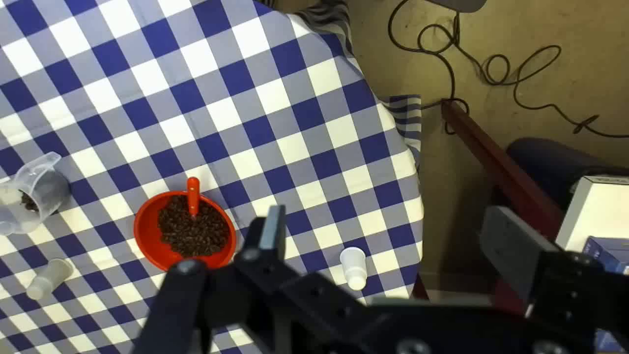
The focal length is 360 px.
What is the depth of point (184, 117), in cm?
55.4
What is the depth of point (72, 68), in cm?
52.9
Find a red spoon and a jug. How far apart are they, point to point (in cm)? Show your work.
Red spoon: at (192, 193), depth ≈ 51.5 cm
Jug: at (42, 187), depth ≈ 54.5 cm
Difference across the image ≈ 23.8 cm
Depth difference = 54.5 - 51.5 = 3.0 cm
Total distance = sqrt(difference across the image^2 + depth difference^2) = sqrt(23.8^2 + 3.0^2) = 24.0 cm
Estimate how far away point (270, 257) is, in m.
0.11
